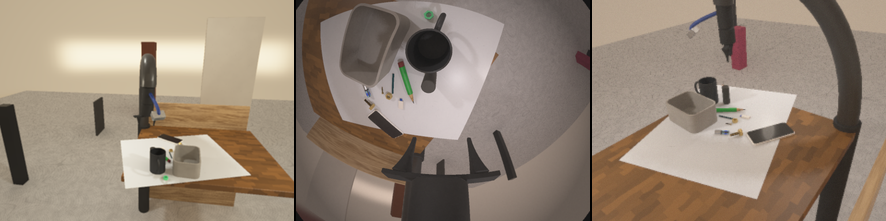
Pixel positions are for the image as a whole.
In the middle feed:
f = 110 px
Q1. How far is the bin at pixel x=371, y=43 from the end of the gripper fingers?
A1. 28.3 cm.

Q2. How far in front of the end effector tip, along its axis, is the driver bit at pixel x=393, y=83?
A2. 17.4 cm.

Q3. Do you know how far the fingertips are from the mug at pixel x=429, y=48?
A3. 20.2 cm.

Q4. Please estimate the fingertips' distance from the plug at pixel x=400, y=104.
A4. 22.9 cm.

Q5. fingertips—the marker at pixel x=406, y=79 distance?
A5. 19.2 cm.

